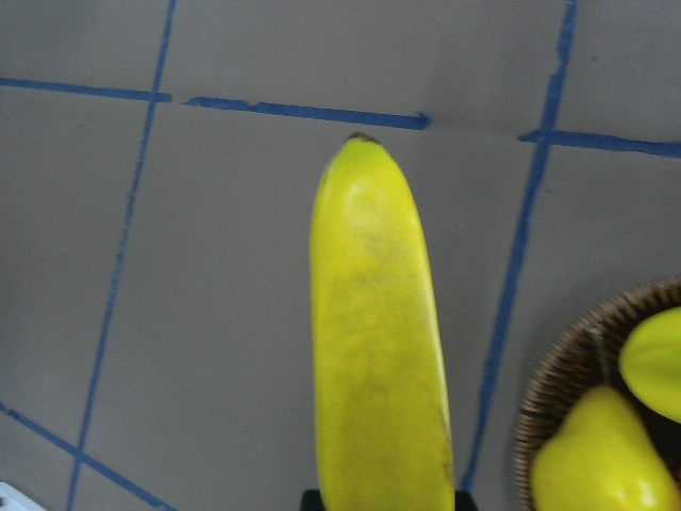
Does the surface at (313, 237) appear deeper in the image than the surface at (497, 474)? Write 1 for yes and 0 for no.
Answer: 0
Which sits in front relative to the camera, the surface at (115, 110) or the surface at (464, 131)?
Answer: Between the surface at (464, 131) and the surface at (115, 110), the nearer to the camera turns out to be the surface at (464, 131).
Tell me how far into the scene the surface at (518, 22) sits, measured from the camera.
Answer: The camera sees the surface at (518, 22) at a depth of 14 inches.
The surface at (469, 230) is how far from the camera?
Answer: From the lens, the surface at (469, 230) is about 15 inches away.
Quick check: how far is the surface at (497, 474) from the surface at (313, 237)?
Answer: In the real scene, the surface at (497, 474) and the surface at (313, 237) are separated by 11 inches, point to point.
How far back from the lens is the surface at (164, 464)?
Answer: The camera's distance to the surface at (164, 464) comes out to 19 inches.
